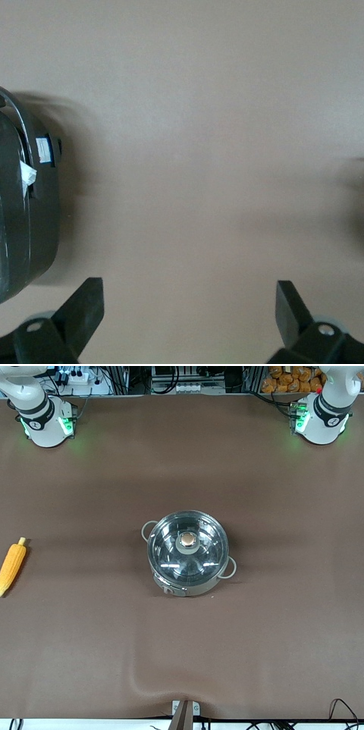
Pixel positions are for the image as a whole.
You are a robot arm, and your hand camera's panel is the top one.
the big black cooker near column 0, row 204 depth along approach from fingertips	286 mm
end effector lateral offset to the big black cooker near column 0, row 204	310 mm left
wrist-cam vertical offset from the gripper axis to the big black cooker near column 0, row 204	8 mm up
